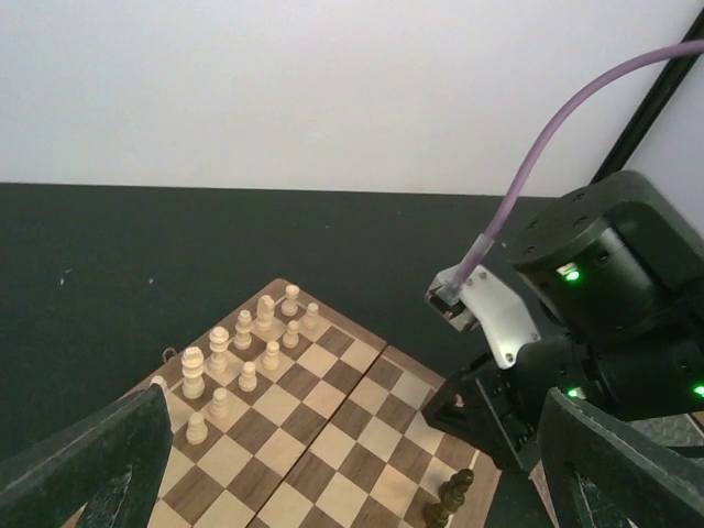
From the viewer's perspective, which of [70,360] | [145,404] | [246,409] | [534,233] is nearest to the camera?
[145,404]

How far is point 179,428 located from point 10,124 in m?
0.459

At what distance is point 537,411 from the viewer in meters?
0.256

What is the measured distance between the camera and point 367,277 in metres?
0.557

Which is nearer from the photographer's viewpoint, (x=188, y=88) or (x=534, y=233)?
(x=534, y=233)

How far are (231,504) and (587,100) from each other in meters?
0.835

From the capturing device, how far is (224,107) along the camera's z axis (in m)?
0.591

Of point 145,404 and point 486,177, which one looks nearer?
point 145,404

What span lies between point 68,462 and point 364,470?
31.1 cm

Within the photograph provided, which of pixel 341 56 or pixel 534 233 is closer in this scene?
pixel 534 233

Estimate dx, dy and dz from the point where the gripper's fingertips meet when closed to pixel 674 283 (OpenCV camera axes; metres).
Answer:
(0.138, -0.026, 0.089)

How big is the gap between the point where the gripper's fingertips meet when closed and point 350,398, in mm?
303

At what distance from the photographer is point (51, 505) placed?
0.198 feet

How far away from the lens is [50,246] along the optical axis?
48.0cm

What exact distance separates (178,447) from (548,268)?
28.7 centimetres

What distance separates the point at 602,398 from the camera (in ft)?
0.750

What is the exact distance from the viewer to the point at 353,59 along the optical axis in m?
0.599

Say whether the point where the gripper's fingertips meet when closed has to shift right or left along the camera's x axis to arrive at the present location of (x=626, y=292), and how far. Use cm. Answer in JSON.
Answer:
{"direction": "right", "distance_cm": 12.0}

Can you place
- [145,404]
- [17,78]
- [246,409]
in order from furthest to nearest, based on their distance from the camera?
[17,78], [246,409], [145,404]

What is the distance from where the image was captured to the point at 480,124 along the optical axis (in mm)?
738

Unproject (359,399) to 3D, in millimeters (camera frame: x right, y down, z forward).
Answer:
(5, 119, 388)

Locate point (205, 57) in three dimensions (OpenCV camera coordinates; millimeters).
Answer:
(-188, -265, 542)

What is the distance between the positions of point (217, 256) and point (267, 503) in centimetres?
30.3

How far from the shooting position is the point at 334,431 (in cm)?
35.9

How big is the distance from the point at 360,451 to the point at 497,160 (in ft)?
2.060

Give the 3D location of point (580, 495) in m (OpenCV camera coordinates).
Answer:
(0.043, 0.043, 0.080)

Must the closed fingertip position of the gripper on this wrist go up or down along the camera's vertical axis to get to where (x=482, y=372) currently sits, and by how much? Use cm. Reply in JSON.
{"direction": "down", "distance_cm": 3.1}
